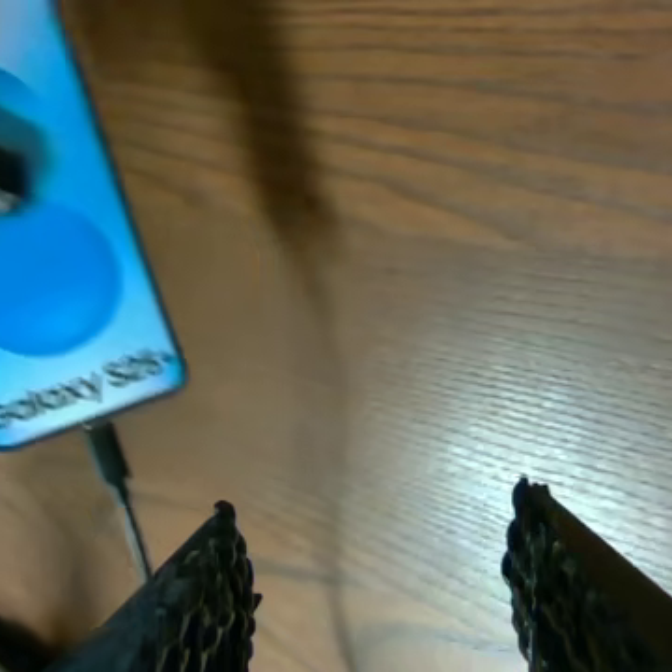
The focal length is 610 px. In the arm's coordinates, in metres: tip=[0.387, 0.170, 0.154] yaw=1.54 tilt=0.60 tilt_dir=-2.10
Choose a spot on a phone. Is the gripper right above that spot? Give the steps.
Phone: pixel (34, 279)
Where the gripper would land: (576, 369)
Offset right in the image ≈ -0.156 m
Offset up in the image ≈ 0.034 m
Image right, in the arm's axes = (cos(yaw), sin(yaw)) = (cos(1.54), sin(1.54)) = (0.031, 1.000)
Image up, in the arm's axes = (-sin(yaw), cos(yaw)) = (-1.000, 0.031)
Move = offset right × image right + offset up × image up = -0.156 × (0.031, 1.000) + 0.034 × (-1.000, 0.031) = (-0.039, -0.155) m
Target = tip + move = (0.387, 0.170) + (-0.039, -0.155) = (0.348, 0.015) m
Length of the move = √((-0.039)² + (-0.155)²) = 0.160 m
Lined up (within 0.02 m)? 0.160 ≥ 0.02, so no
